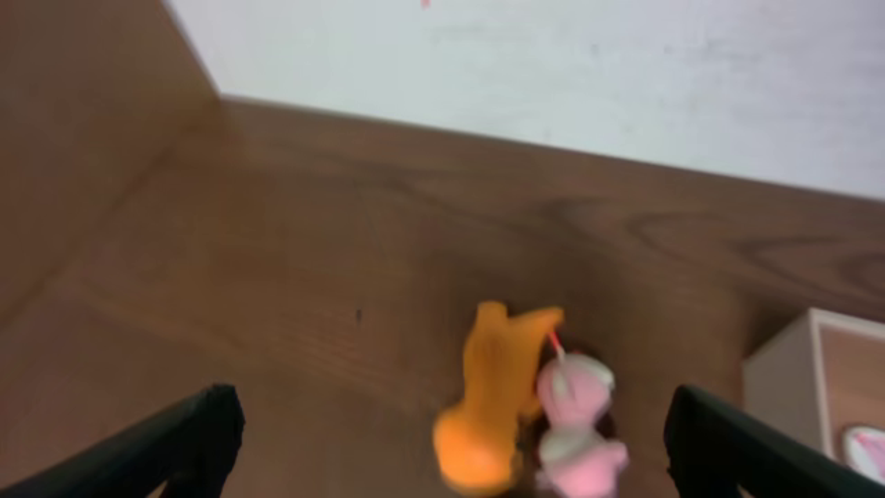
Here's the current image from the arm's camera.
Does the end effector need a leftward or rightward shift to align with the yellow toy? right
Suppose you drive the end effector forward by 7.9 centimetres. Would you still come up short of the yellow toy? Yes.
